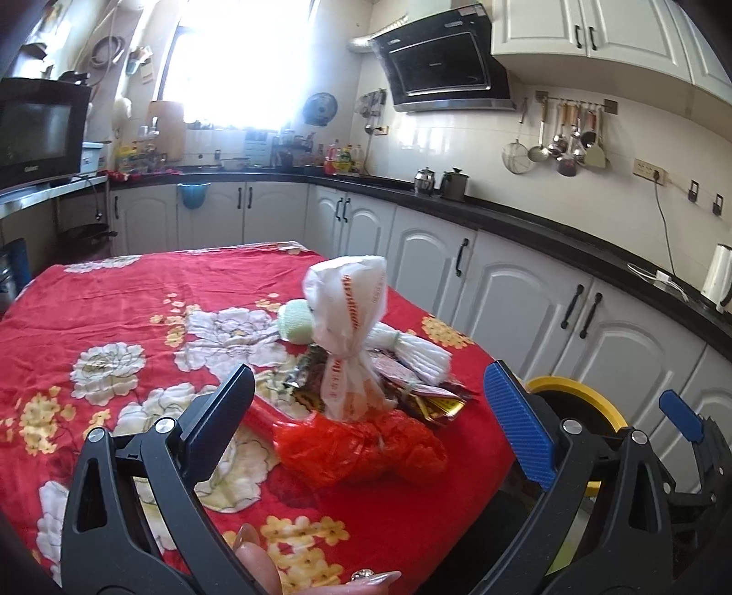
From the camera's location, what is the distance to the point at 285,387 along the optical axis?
0.917 feet

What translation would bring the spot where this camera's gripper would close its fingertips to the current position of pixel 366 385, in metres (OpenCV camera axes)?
(0.001, 0.049, 0.114)

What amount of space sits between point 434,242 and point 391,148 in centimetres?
119.7

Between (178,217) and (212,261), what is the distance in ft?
3.413

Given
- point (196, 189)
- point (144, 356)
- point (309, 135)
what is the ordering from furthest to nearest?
point (309, 135), point (196, 189), point (144, 356)

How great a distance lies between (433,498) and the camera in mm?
186

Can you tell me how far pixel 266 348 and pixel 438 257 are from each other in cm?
75.6

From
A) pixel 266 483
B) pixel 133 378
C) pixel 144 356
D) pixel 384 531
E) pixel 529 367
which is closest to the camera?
pixel 384 531

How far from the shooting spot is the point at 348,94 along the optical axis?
2.003m

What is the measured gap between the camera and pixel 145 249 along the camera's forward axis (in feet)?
3.974

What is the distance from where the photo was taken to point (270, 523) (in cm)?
14.2

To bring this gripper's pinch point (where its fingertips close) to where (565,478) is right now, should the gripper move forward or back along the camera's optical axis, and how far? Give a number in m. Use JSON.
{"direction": "back", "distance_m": 0.087}

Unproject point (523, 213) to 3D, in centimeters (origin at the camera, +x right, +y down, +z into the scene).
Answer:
(75.4, -37.1, 115.9)

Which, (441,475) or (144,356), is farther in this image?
(144,356)

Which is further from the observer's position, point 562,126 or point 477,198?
point 477,198

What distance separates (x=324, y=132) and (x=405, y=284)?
1.653 metres

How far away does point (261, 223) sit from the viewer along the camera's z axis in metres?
1.593

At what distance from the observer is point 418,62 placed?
48.32 inches

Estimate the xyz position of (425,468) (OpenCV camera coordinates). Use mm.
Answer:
(46, 137, 184)

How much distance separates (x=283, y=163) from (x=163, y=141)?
96.0cm

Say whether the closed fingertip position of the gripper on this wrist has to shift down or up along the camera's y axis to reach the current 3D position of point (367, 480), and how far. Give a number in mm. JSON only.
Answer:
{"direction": "down", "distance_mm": 119}

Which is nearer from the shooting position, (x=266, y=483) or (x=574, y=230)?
(x=266, y=483)

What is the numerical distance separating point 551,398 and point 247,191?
1670 millimetres

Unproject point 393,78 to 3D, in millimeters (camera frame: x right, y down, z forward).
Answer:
(189, -1423, 1489)

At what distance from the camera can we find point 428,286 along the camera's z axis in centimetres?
101.3

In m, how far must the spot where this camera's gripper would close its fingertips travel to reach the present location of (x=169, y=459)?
0.096

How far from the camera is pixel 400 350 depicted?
11.70 inches
